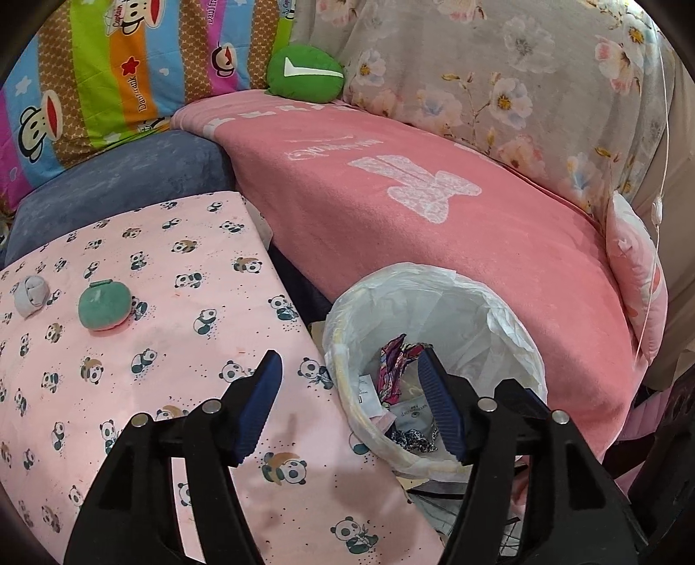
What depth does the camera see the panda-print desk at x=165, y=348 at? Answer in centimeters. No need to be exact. Somewhere near 21 cm.
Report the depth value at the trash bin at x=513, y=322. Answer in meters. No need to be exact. Maybe 0.29 m.
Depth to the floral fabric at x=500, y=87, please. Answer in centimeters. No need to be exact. Estimated at 59 cm.
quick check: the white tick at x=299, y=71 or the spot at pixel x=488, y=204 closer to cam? Looks like the spot at pixel x=488, y=204.
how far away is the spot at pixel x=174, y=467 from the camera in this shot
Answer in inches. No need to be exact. 5 in.
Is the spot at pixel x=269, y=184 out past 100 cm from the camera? no
